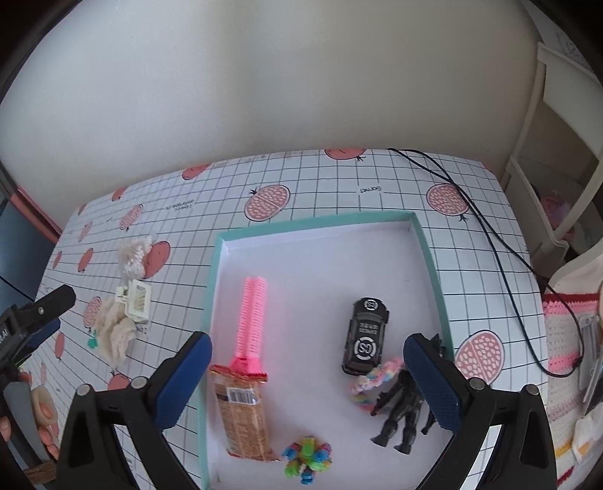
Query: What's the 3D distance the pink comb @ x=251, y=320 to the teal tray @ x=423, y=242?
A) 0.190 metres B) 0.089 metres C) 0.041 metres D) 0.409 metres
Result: A)
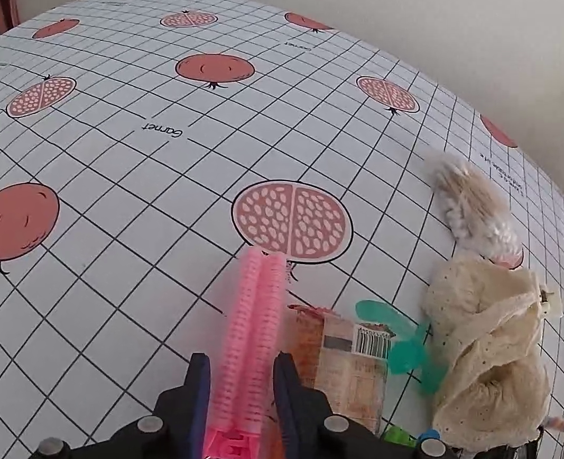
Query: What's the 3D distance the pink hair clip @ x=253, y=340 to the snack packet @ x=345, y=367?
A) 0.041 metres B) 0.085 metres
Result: A)
